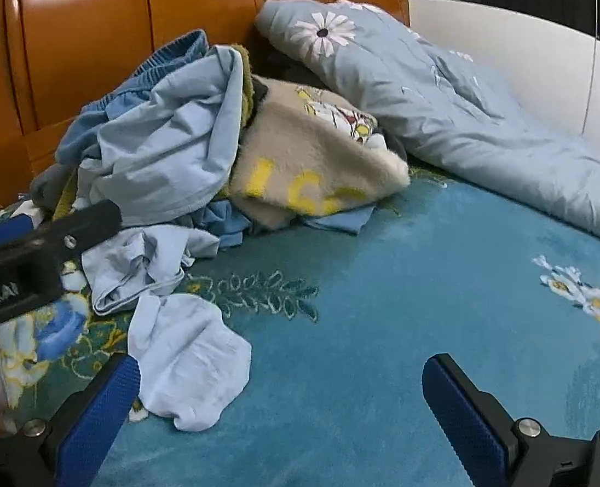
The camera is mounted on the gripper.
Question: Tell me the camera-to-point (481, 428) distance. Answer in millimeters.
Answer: 67

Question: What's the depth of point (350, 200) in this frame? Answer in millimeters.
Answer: 430

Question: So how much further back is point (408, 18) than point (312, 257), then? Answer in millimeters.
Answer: 965

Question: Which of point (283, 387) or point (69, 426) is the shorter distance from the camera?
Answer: point (69, 426)

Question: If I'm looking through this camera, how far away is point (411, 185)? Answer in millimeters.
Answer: 532

